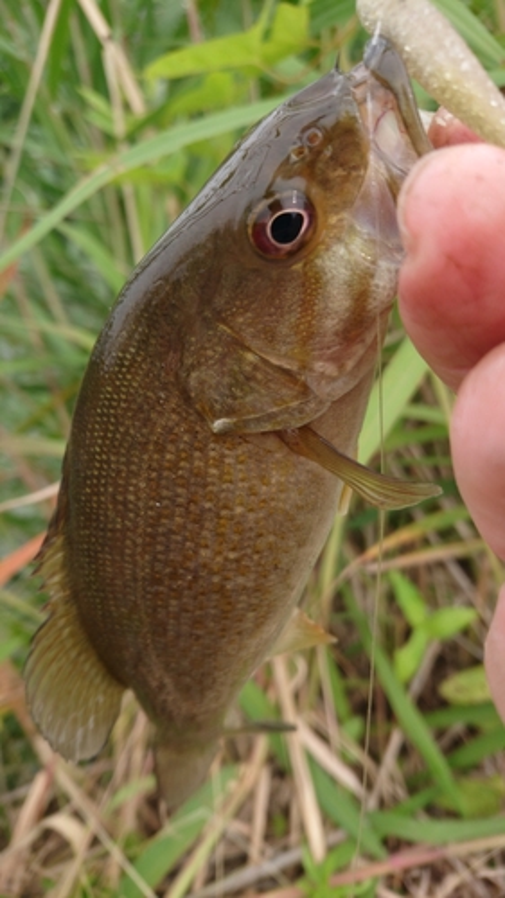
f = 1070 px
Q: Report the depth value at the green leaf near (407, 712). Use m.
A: ~0.253 m
